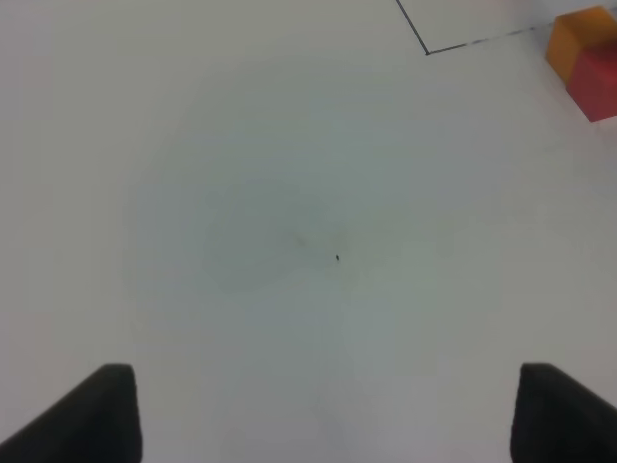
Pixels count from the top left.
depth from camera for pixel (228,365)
364 millimetres.
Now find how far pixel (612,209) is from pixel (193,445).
312 millimetres.
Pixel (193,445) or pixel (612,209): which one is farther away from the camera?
Pixel (612,209).
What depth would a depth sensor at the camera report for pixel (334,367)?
357 millimetres.
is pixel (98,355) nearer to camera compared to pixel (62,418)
Nope.
